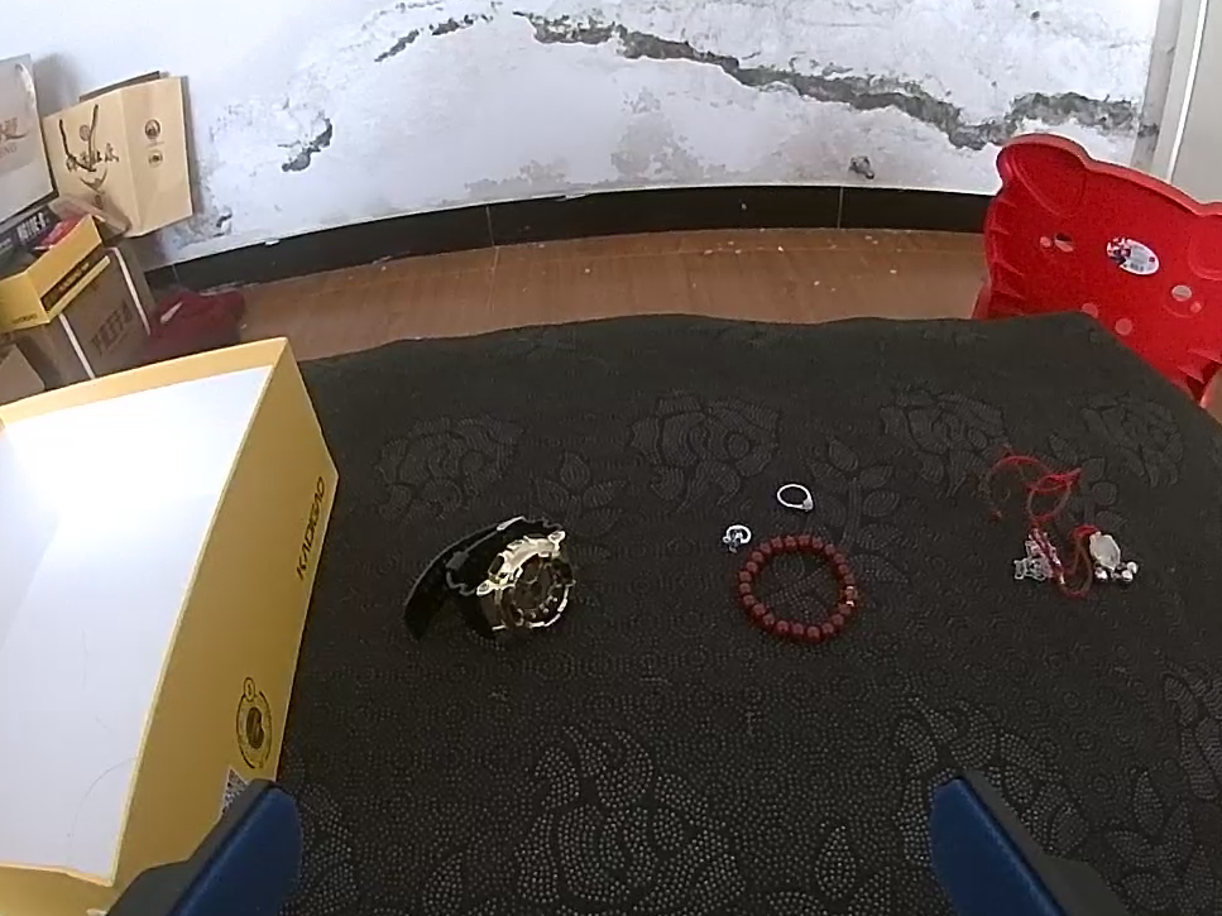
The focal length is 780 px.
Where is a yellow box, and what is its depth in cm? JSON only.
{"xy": [75, 661], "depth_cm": 39.0}
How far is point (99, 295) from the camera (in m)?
1.253
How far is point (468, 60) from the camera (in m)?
1.340
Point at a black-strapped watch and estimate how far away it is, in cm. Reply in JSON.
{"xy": [511, 576], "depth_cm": 36.3}
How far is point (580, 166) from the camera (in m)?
1.537
